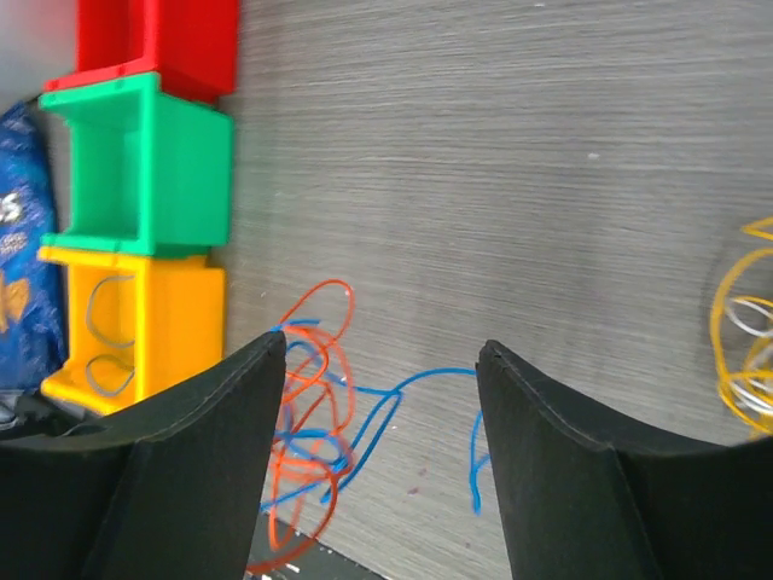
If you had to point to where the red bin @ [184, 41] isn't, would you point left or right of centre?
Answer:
Right.
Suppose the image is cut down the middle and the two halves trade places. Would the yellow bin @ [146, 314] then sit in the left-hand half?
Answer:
No.
